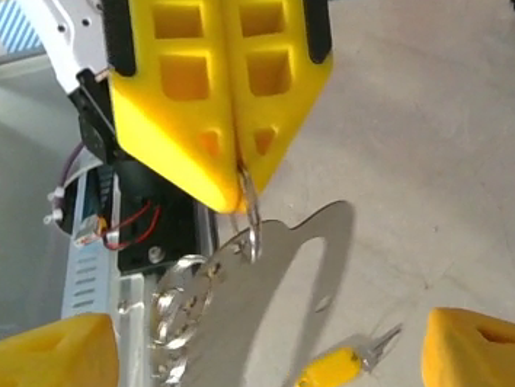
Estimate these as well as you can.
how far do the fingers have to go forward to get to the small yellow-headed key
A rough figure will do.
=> Still 210mm.
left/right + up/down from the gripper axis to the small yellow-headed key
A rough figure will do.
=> Shift it 54mm to the right and 244mm down.
